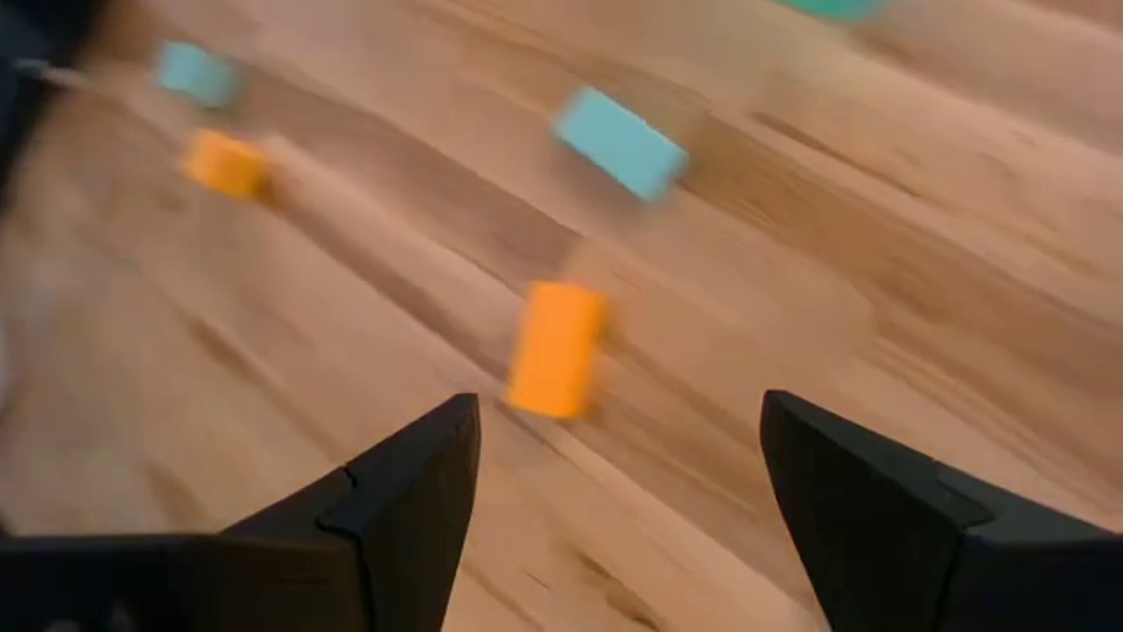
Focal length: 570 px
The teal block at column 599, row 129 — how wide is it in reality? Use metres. 0.030 metres
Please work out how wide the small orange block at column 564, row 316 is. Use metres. 0.037 metres
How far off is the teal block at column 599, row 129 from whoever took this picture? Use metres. 0.282 metres
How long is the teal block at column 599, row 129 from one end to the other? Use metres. 0.065 metres
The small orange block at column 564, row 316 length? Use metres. 0.060 metres
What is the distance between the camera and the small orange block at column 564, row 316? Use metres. 0.266 metres
